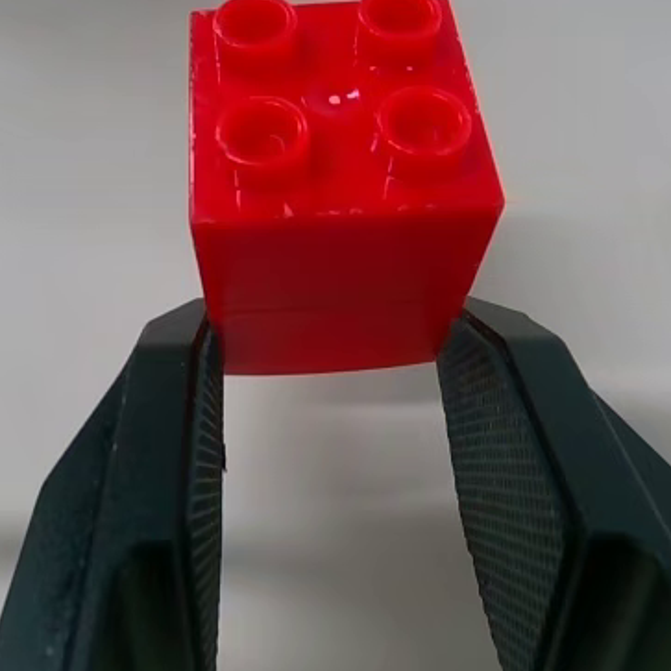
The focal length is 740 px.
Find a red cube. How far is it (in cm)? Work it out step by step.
Pixel: (342, 178)
Endpoints: (192, 188), (496, 171)
Apparent size = sqrt((496 - 192)^2 + (188 - 171)^2) = 304 px
Physical size ≈ 3.2 cm
Distance from the camera = focal length * physical size / apparent size = 740 * 3.2 / 304 = 7.8 cm
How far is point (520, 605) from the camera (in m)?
0.067
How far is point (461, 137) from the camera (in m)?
0.075
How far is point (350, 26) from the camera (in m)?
0.088
